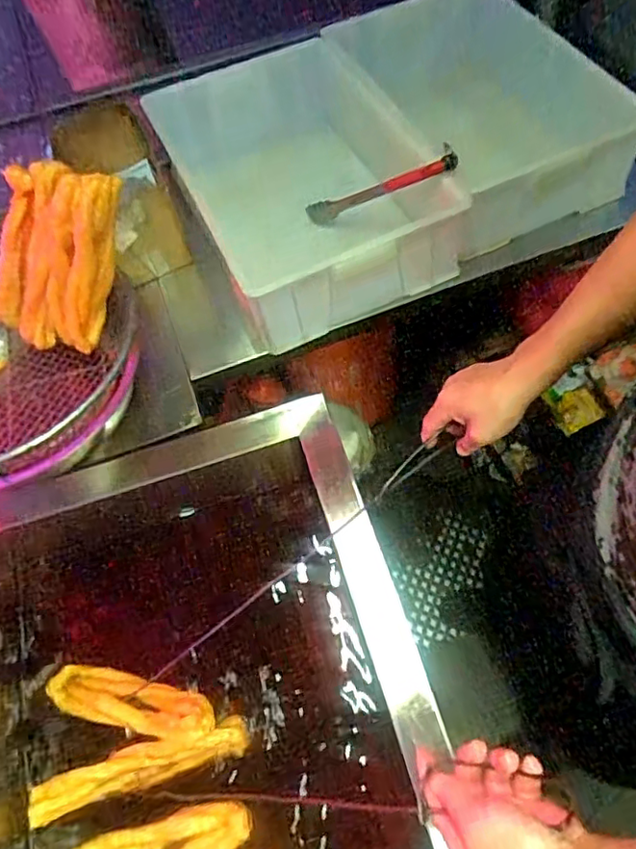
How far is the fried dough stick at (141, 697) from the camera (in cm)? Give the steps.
Edge pixels: (48, 681), (215, 726)
Real span ≈ 21.6 cm
Span in the image = √((215 - 48)² + (726 - 681)²) = 173 px
Focal length ≈ 590 px
Distance from the camera = focal length × real span / span in the image = 590 × 21.6 / 173 = 73.7 cm
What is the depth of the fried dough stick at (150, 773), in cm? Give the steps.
Edge pixels: (27, 809), (246, 728)
Real span ≈ 27.7 cm
Span in the image = √((246 - 27)² + (809 - 728)²) = 233 px
Distance from the camera = focal length × real span / span in the image = 590 × 27.7 / 233 = 70.1 cm
